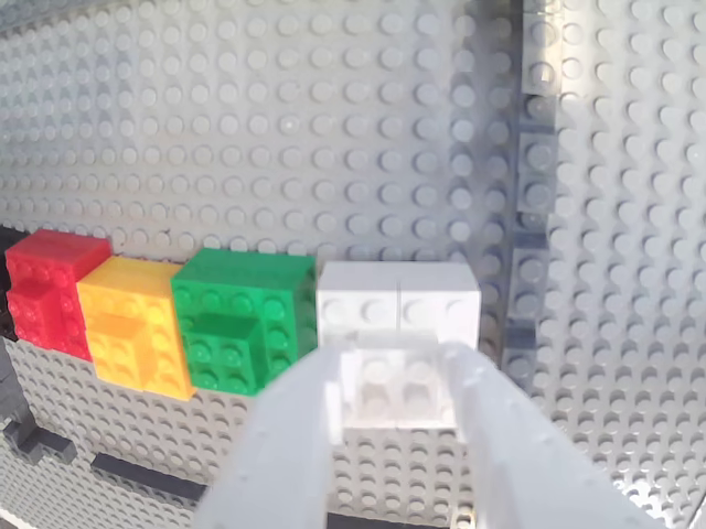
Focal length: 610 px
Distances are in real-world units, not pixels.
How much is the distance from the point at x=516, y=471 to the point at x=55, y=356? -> 7.7 in
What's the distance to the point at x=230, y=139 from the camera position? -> 5.8 in
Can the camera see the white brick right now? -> Yes
